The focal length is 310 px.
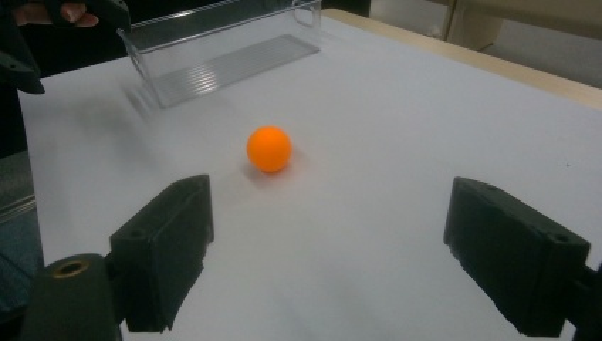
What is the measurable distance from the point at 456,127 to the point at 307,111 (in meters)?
0.161

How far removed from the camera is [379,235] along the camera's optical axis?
0.232 m

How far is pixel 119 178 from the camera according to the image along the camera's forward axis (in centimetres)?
29.4

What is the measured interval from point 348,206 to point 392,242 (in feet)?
0.149

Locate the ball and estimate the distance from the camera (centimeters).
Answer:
[270, 149], 26.3 centimeters

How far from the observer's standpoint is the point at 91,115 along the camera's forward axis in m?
0.378

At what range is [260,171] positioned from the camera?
0.291m

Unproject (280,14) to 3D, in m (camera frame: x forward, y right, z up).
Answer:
(0.400, -0.026, 0.202)

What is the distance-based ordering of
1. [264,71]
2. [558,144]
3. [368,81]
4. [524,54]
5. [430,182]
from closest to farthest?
1. [430,182]
2. [558,144]
3. [368,81]
4. [264,71]
5. [524,54]

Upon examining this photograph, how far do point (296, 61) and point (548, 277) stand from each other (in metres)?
0.433

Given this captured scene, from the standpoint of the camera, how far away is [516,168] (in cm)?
27.5

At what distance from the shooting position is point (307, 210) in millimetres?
253

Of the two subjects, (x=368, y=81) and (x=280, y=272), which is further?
(x=368, y=81)

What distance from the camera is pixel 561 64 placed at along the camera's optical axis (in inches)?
65.62

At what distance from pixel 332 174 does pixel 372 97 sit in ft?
0.462

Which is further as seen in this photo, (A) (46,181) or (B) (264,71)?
(B) (264,71)

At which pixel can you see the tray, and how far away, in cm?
[220, 54], 38.6 cm

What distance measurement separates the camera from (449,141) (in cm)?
30.6

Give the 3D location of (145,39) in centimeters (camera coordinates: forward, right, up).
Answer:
(40.3, -20.4, 17.2)
